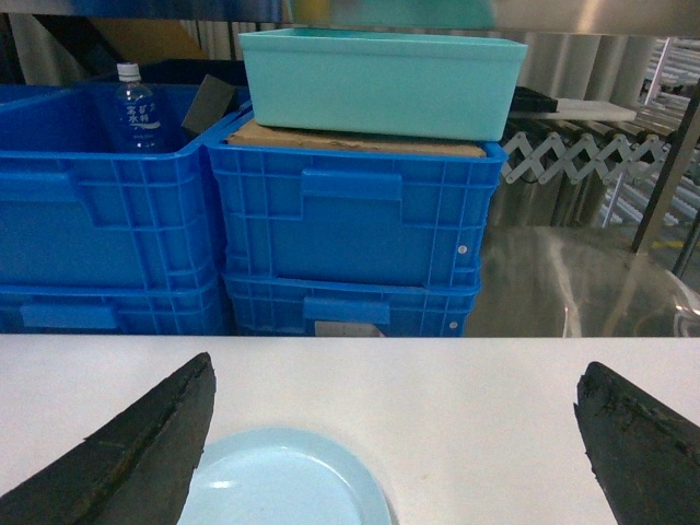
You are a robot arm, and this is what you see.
- What's the spacing between the jaw tips and the teal rectangular tub? No need to be exact.
- About 0.44 m straight-line.
